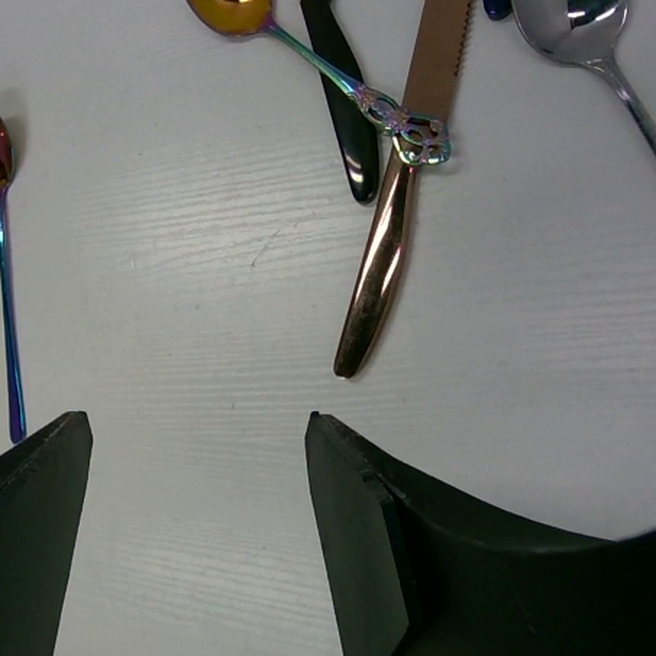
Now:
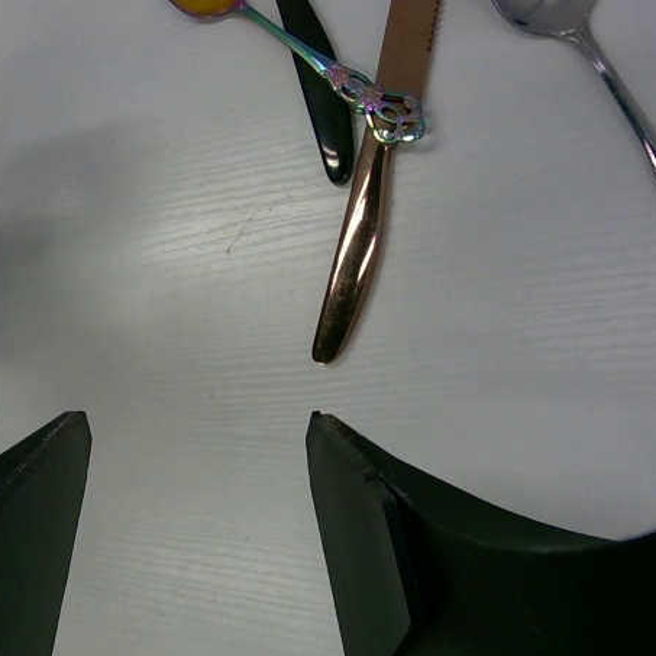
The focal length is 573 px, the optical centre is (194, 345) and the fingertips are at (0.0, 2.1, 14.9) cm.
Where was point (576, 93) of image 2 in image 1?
[599, 121]
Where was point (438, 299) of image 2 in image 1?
[459, 317]
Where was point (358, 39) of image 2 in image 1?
[386, 63]
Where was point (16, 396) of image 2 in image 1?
[45, 403]
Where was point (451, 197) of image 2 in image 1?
[474, 219]
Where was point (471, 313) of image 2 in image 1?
[491, 333]
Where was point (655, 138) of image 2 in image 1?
out of view
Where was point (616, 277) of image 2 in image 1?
[635, 301]
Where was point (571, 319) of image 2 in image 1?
[590, 341]
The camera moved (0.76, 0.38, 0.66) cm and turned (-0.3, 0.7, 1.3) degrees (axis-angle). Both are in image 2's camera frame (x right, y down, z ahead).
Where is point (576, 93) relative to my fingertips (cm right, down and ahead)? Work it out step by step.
Match in image 1: (599, 121)
Lens distortion: too large to triangulate
Estimated depth ≈ 20.2 cm
Right of the camera ≈ 13.7 cm
Down from the camera ≈ -9.0 cm
From the fingertips = (right, down, depth) - fingertips = (13.7, -9.0, 20.2) - (0.0, 2.1, 14.9) = (13.7, -11.1, 5.3) cm
Between the fingers? no
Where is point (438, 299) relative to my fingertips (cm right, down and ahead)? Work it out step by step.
Match in image 1: (459, 317)
Lens distortion: small
Corrected for the turn = (459, 317) rotated by (0.3, -0.7, -1.3) degrees = (450, 308)
Disparity in x = 450 - 438 = 12 px
Pixels from centre = 450 - 194 = 256 px
Depth = (focal length × move right - pixels from centre × move ahead) / disparity = (573 × 0.76 - 256 × 0.66) / 12 = (435.48 - 168.96) / 12 = 266.52 / 12 = 22.2 cm
Right of the camera = (x - centre x) × depth / focal length = (438 - 194) × 22.2 / 573 = 9.5 cm
Down from the camera = (y - centre y) × depth / focal length = (299 - 345) × 22.2 / 573 = -1.8 cm
From the fingertips = (right, down, depth) - fingertips = (9.5, -1.8, 22.2) - (0.0, 2.1, 14.9) = (9.5, -3.9, 7.3) cm
Between the fingers? no
